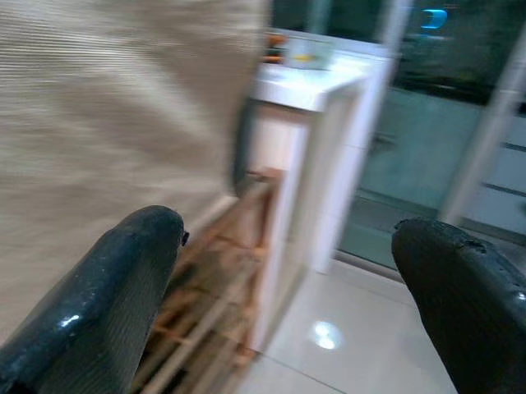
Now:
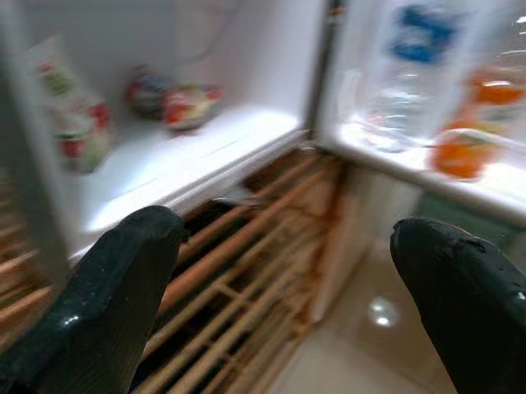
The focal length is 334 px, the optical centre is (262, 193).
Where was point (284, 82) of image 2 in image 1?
hidden
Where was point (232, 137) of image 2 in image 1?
hidden
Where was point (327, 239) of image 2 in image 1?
[260, 267]
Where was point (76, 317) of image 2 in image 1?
on the gripper
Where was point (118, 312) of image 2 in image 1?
on the gripper
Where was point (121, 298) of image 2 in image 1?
on the gripper
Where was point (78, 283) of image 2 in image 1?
on the gripper
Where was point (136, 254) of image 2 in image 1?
on the gripper
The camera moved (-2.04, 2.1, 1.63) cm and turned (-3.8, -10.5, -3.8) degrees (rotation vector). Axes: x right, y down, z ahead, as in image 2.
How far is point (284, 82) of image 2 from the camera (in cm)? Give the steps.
Same point in image 1: hidden, so can't triangulate
Estimated depth ~ 51.4 cm
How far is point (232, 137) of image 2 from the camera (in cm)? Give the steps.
Same point in image 1: hidden, so can't triangulate
Estimated depth ~ 45.2 cm
